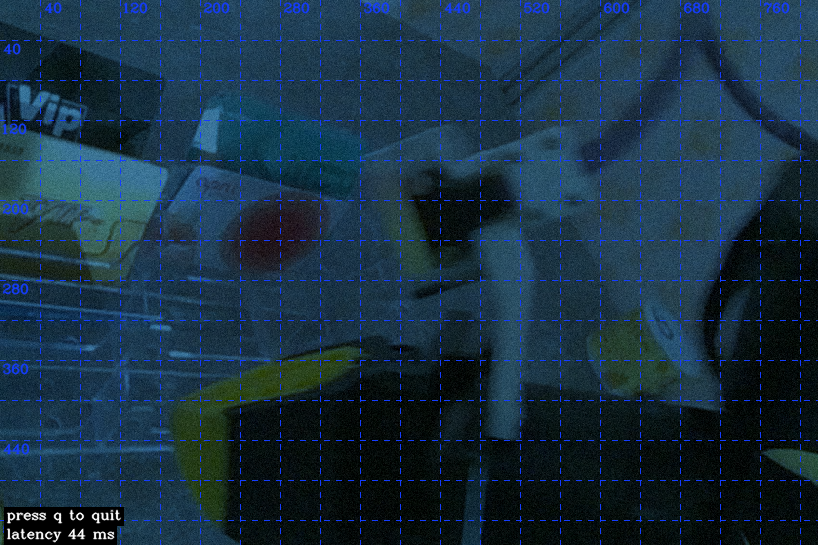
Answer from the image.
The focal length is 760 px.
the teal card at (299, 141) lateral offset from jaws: left: 31 mm
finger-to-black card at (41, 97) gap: 225 mm
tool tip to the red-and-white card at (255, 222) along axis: 234 mm
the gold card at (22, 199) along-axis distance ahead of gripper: 171 mm
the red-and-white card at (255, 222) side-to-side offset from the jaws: left: 50 mm
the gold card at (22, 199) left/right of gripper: left
